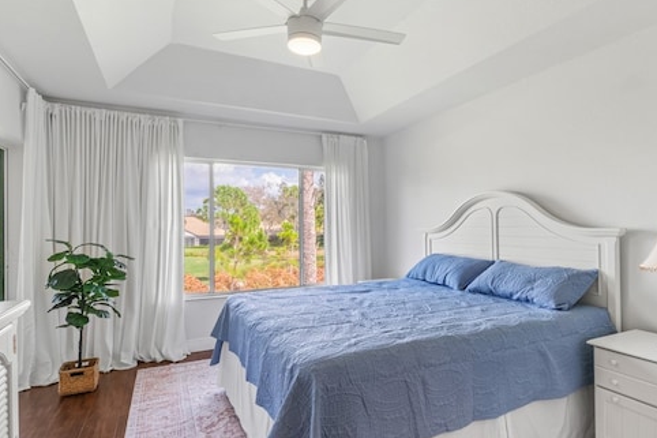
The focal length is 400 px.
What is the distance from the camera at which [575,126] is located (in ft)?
9.10

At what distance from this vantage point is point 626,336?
218 centimetres

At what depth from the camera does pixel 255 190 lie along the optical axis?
4.81m

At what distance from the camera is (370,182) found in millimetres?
5216

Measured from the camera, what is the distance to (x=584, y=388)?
223cm

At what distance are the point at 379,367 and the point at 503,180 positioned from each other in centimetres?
235

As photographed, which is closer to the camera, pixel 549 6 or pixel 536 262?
pixel 549 6

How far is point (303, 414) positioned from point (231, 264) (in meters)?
3.21

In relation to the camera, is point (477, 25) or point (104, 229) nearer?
point (477, 25)

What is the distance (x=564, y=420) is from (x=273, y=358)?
5.55 feet

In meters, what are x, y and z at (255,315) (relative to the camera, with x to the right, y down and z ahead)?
(-0.45, 0.61, 2.58)

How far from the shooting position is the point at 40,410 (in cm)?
307

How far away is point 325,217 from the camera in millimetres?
4943

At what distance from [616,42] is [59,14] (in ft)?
11.0

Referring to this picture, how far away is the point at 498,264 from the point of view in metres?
3.10

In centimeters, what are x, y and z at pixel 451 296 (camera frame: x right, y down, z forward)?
(94, 59, 297)

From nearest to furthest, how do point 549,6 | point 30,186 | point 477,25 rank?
point 549,6 < point 477,25 < point 30,186

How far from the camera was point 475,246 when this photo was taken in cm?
361

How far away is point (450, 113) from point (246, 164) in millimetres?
2312

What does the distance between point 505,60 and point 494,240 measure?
4.75 feet

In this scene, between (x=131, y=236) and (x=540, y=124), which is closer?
(x=540, y=124)

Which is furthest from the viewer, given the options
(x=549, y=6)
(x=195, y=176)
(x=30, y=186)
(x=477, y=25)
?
(x=195, y=176)

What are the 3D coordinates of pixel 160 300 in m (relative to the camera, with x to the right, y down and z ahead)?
(-1.63, 0.80, 4.12)
